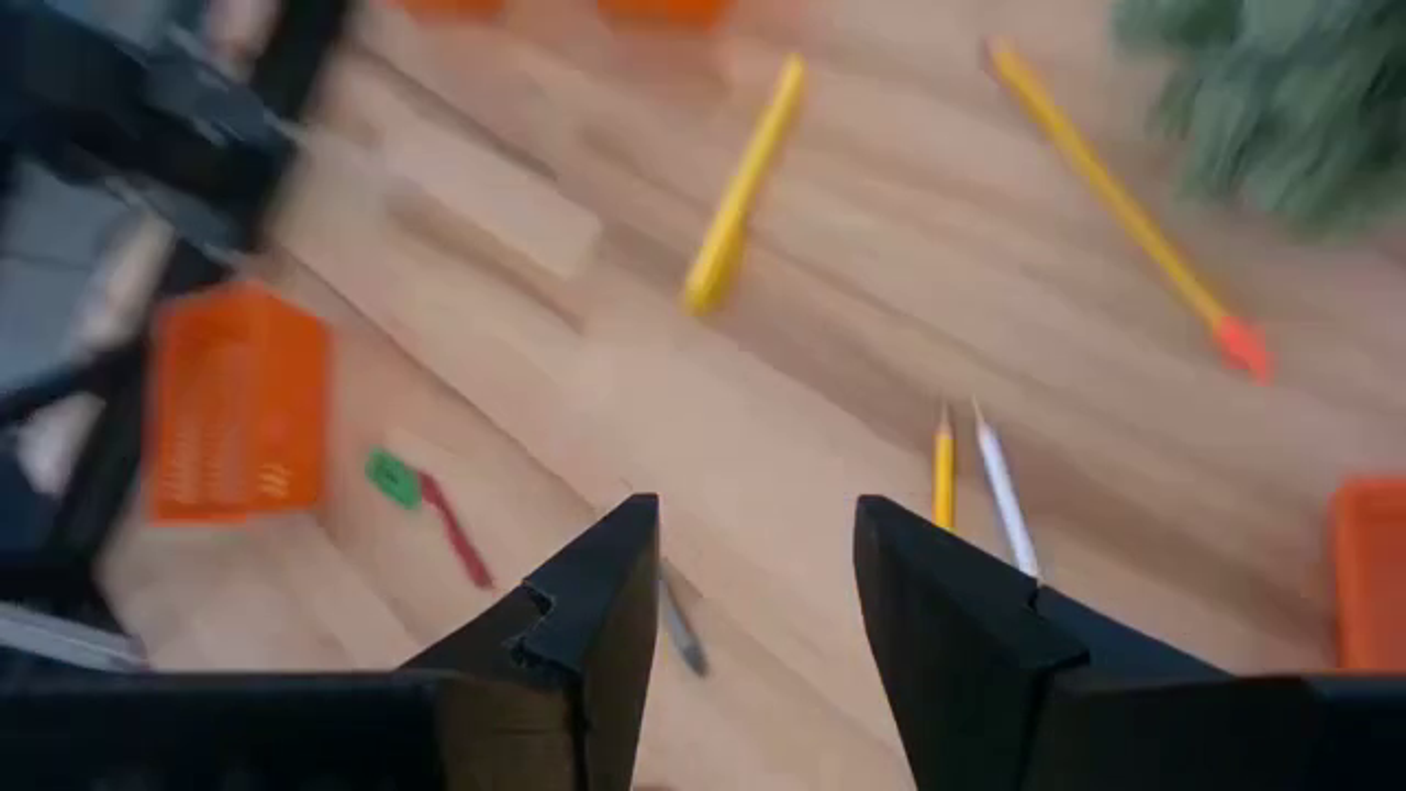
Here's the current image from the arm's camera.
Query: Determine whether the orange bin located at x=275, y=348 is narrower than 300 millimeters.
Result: yes
